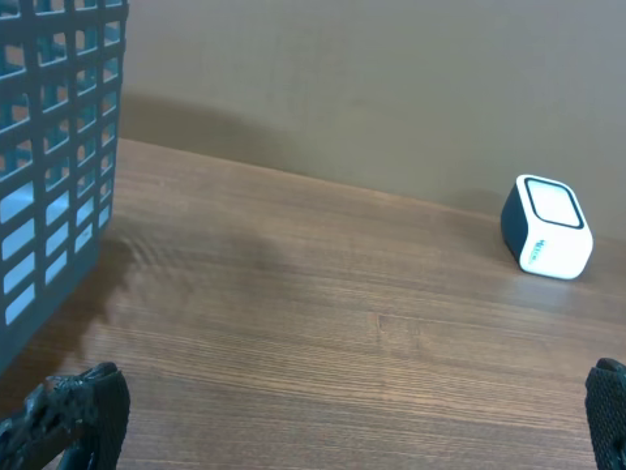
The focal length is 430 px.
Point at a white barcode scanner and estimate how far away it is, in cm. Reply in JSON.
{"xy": [547, 235], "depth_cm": 50.7}
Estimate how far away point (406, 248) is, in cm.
50.8
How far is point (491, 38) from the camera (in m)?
0.537
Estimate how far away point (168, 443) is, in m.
0.245
